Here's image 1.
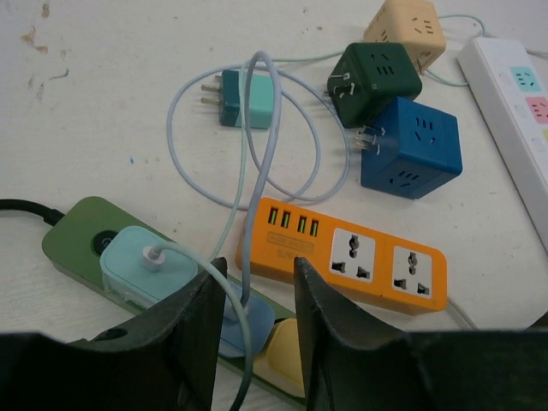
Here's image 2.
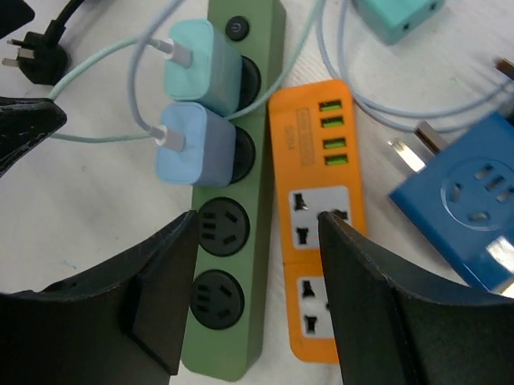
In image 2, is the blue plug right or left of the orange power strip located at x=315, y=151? Right
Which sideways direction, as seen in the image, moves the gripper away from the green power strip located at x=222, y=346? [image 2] Right
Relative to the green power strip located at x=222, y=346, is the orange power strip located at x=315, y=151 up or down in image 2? Up
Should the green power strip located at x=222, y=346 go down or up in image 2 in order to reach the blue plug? Up
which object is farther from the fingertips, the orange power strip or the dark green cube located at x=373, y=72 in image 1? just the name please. The dark green cube
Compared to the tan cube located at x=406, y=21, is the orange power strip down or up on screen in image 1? Down
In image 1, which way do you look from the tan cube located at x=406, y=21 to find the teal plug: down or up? Down
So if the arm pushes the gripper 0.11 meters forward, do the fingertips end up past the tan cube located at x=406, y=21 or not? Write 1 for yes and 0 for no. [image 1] 0
